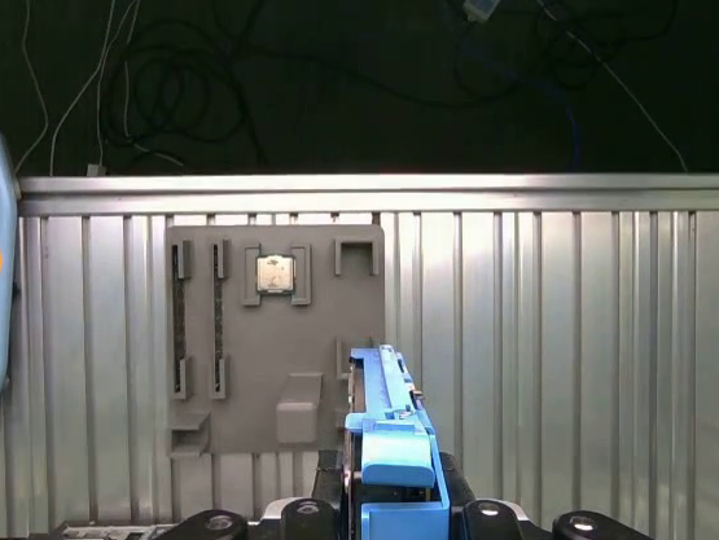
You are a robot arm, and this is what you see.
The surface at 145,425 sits 493 millimeters from the camera.
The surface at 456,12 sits 1324 millimeters from the camera.
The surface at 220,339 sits 481 millimeters from the camera.
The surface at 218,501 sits 495 millimeters from the camera.
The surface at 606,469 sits 511 millimeters from the camera.
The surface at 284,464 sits 495 millimeters from the camera.
